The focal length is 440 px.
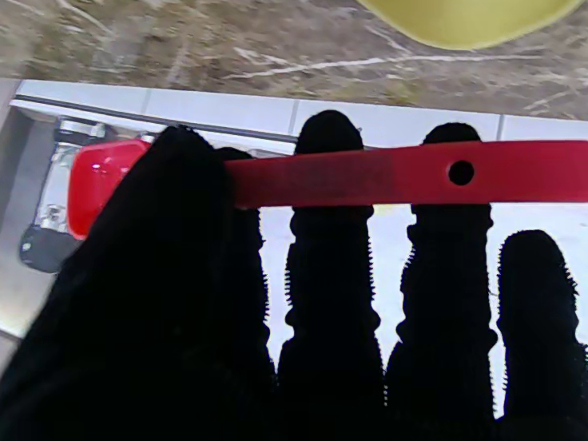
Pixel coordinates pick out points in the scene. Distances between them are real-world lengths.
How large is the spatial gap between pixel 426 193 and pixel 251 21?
28.2 cm

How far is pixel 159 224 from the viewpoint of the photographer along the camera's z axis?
0.073 m

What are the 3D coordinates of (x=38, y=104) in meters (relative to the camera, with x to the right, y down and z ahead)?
(-0.396, -0.182, 0.689)

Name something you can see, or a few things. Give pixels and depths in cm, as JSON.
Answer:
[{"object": "red scoop", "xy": [348, 177], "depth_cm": 9.8}]

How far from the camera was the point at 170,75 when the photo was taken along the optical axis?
46.7cm

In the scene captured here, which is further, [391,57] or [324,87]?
[324,87]

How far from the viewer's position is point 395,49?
319 millimetres

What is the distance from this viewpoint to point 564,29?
0.251 metres

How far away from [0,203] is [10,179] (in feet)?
0.134

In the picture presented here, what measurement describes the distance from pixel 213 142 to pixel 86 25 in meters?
0.200

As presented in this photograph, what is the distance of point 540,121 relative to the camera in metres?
0.375

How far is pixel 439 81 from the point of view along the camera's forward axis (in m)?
0.352

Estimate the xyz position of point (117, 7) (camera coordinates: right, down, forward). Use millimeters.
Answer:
(-143, -173, 353)

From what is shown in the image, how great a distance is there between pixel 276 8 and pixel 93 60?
271 millimetres

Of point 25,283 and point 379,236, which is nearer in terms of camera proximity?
point 379,236

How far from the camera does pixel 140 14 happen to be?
0.356 meters

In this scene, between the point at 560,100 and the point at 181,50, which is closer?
the point at 560,100

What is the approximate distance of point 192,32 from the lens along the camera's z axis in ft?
1.197
